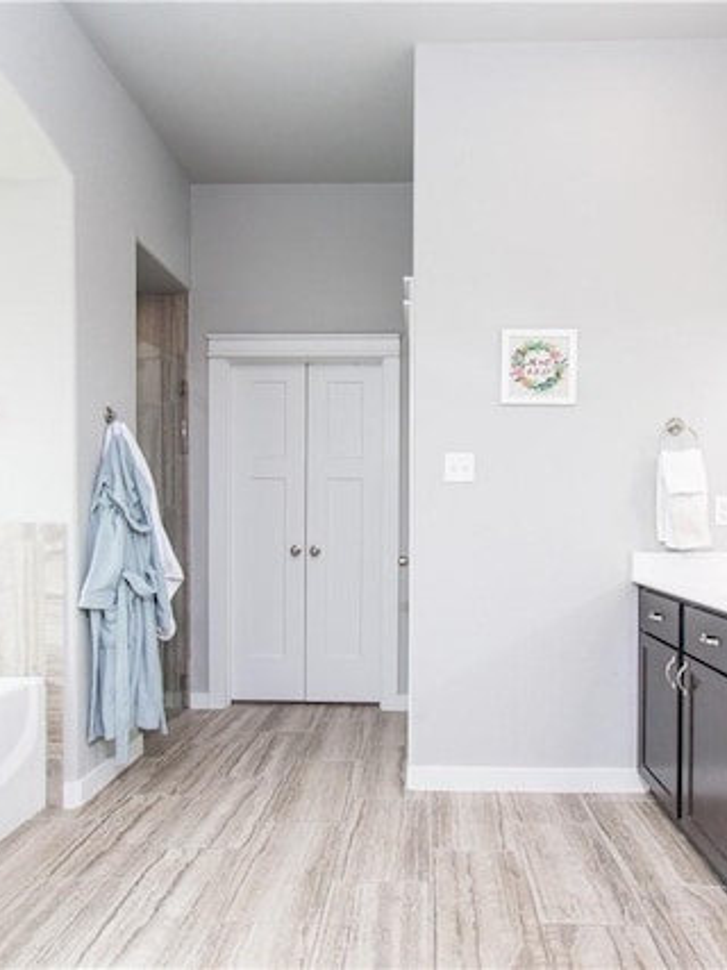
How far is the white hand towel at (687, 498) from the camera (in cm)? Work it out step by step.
Endpoints: (681, 447), (685, 550)
True size ≈ 37.1 cm
Apparent size = √((685 - 681)² + (550 - 447)²) = 103 px
Focal length ≈ 700 px
Distance from the camera = focal length · true size / apparent size = 700 · 37.1 / 103 = 252.1 cm
